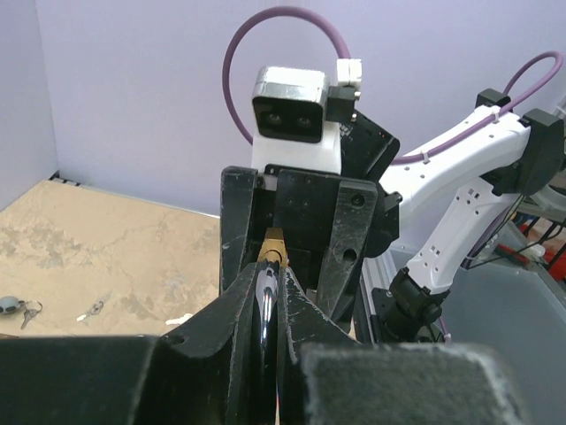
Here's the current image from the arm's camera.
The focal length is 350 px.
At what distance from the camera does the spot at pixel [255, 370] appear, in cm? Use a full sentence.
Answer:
The spot at pixel [255, 370] lies at roughly 9.7 centimetres from the camera.
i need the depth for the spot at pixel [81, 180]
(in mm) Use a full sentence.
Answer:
Relative to the camera, the spot at pixel [81, 180] sits at a depth of 834 millimetres.
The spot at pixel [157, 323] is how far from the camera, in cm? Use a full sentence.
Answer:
Looking through the camera, the spot at pixel [157, 323] is about 54.9 centimetres away.
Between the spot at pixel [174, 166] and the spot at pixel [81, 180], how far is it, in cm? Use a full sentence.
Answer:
A string stretched from the spot at pixel [81, 180] to the spot at pixel [174, 166] would measure 24.2 centimetres.
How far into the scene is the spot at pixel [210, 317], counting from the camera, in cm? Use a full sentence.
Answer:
The distance between the lens and the spot at pixel [210, 317] is 8.7 centimetres.
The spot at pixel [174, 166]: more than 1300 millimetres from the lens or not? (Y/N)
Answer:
N
